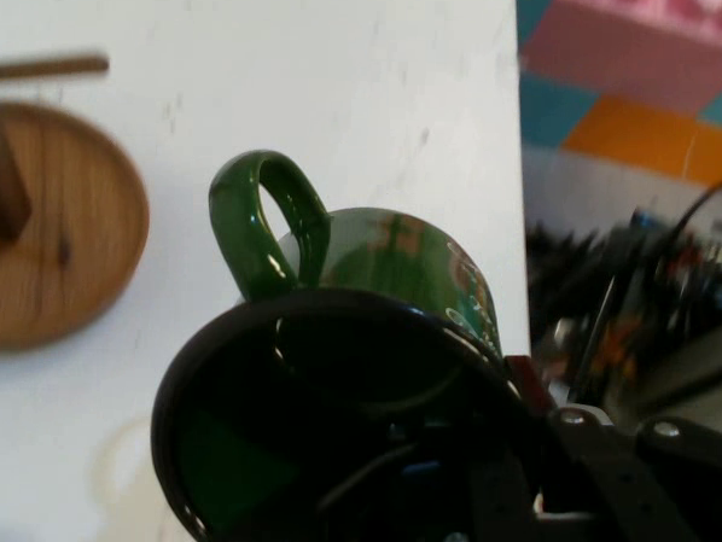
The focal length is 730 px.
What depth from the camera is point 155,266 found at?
0.425 metres

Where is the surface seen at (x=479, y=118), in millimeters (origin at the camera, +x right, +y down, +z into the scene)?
(86, -110, 527)

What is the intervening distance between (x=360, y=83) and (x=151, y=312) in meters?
0.221

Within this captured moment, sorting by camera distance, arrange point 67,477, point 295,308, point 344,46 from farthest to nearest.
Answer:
point 344,46, point 67,477, point 295,308

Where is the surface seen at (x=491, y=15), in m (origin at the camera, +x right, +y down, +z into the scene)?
(0.103, -0.201, 0.576)

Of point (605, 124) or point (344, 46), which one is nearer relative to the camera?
point (344, 46)

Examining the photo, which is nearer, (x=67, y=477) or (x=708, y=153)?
(x=67, y=477)

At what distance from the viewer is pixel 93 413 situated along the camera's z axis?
383 millimetres

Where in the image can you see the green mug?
[390,272]

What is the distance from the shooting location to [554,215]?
1226mm

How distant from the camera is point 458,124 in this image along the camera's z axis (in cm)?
52.0

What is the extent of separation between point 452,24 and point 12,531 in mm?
445

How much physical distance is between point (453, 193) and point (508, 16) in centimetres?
18.1

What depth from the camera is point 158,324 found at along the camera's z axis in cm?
41.1

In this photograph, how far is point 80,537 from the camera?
355 millimetres

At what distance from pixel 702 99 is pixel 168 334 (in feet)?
3.236

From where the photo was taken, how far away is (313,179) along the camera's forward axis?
0.475 meters

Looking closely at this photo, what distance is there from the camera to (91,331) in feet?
1.313
